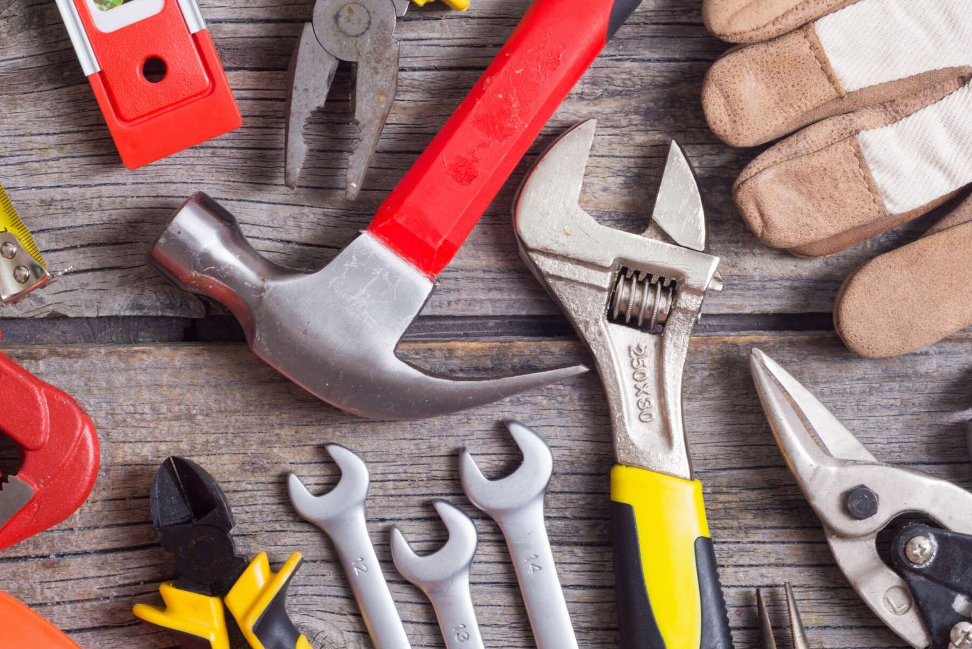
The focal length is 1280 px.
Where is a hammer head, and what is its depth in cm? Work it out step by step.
Position in the image: (325, 319)
Opposite edges: (160, 236), (563, 378)
Size in pixels = √((563 − 160)² + (378 − 236)²) = 427 px
True size ≈ 13.1 cm
Depth = focal length × true size ÷ size in pixels = 1280 × 13.1 ÷ 427 = 39.3 cm
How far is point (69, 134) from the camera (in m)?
0.42
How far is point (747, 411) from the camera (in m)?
0.42
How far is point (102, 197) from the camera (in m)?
0.42
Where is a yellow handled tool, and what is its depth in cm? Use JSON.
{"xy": [658, 506], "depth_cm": 40.0}
